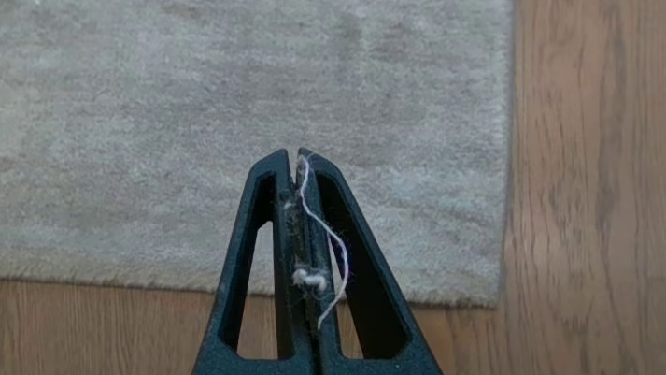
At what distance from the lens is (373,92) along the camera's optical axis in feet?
2.062

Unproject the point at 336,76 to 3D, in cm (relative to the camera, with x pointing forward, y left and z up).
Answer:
(62.6, -0.2, 11.3)

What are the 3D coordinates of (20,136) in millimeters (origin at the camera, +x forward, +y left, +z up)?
(572, 314, 52)

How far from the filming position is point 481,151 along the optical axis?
634mm

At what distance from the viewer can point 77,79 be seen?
0.587m

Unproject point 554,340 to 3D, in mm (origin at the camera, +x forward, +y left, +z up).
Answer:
(632, -216, -152)

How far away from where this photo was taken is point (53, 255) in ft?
1.844

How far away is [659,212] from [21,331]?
65.1 cm

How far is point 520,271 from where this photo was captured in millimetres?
636

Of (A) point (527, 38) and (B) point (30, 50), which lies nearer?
(B) point (30, 50)

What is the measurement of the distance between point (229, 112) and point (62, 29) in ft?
0.634

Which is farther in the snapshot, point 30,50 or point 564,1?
point 564,1

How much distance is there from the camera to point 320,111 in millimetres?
619

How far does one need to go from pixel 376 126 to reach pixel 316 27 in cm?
11.9

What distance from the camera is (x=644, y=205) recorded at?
661 millimetres

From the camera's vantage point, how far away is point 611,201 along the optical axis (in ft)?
2.155

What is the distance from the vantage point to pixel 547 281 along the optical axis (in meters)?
0.638

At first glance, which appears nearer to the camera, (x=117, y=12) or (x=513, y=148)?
(x=117, y=12)

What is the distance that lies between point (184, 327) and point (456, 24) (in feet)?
1.354

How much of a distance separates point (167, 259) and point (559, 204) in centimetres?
39.6

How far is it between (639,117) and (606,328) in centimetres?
21.8
